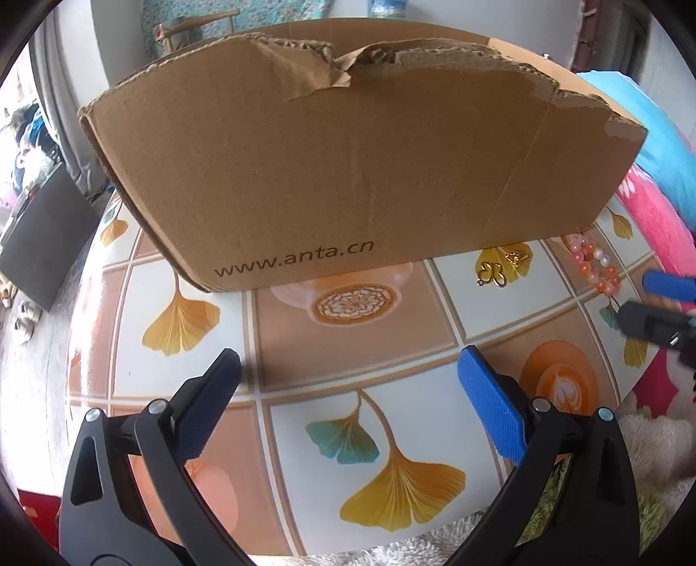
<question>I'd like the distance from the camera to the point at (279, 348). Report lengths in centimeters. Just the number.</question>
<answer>12</answer>
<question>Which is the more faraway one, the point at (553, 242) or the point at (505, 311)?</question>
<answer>point at (553, 242)</answer>
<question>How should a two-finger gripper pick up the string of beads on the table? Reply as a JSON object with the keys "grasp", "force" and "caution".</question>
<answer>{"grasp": "pinch a few beads from above", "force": "light", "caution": "lift slowly so the string does not snag or snap"}</answer>
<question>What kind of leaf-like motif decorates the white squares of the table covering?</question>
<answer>Fan-shaped ginkgo leaves</answer>
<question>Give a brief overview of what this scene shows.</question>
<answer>A large open brown container with a ragged edge sits on a table covered in a tile-patterned cloth, with a few small pieces of jewellery to its right. Black gripper fingers with blue pads reach in from the lower edge. Household furnishings and colourful fabrics are visible around the table.</answer>
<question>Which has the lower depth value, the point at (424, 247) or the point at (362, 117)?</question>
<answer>point at (362, 117)</answer>
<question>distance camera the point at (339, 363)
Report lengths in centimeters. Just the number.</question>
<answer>11</answer>
